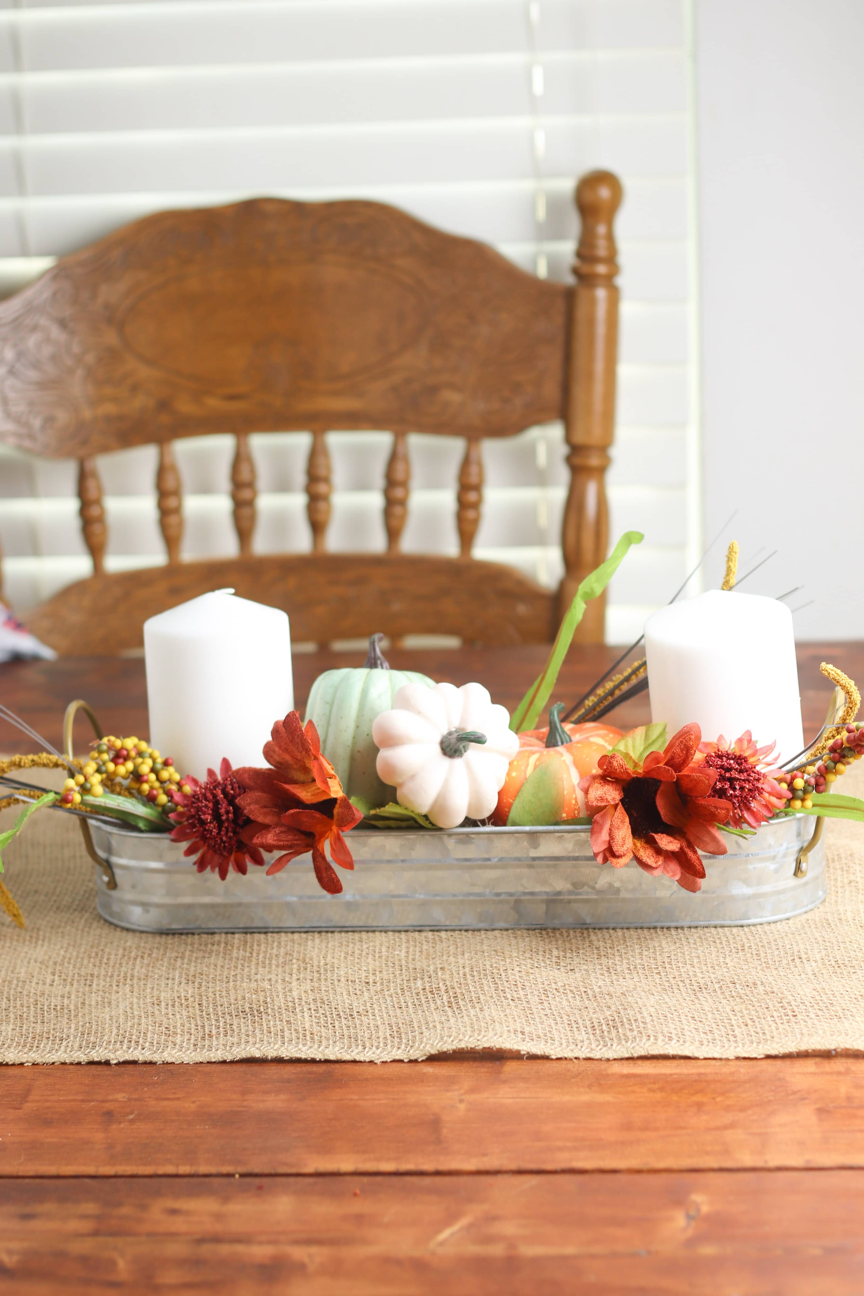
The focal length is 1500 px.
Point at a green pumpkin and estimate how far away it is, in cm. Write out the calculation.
Pixel: (355, 720)
Edge pixels: (350, 796), (371, 635)
Size in the image = √((371 − 350)² + (796 − 635)²) = 162 px
True size ≈ 8.7 cm
Depth = focal length × true size ÷ size in the image = 1500 × 8.7 ÷ 162 = 80.6 cm
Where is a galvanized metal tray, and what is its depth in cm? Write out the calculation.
Pixel: (457, 883)
Edge pixels: (100, 888), (820, 878)
Size in the image = √((820 − 100)² + (888 − 878)²) = 720 px
True size ≈ 38.7 cm
Depth = focal length × true size ÷ size in the image = 1500 × 38.7 ÷ 720 = 80.6 cm
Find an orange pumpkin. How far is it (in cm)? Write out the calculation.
Pixel: (561, 749)
Edge pixels: (492, 814), (613, 725)
Size in the image = √((613 − 492)² + (814 − 725)²) = 150 px
True size ≈ 8.0 cm
Depth = focal length × true size ÷ size in the image = 1500 × 8.0 ÷ 150 = 80.0 cm
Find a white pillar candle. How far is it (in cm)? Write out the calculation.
Pixel: (216, 679)
Edge pixels: (197, 778), (233, 591)
Size in the image = √((233 − 197)² + (778 − 591)²) = 190 px
True size ≈ 10.3 cm
Depth = focal length × true size ÷ size in the image = 1500 × 10.3 ÷ 190 = 81.3 cm
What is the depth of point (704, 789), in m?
0.728
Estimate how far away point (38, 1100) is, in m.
0.712
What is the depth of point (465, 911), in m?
0.812
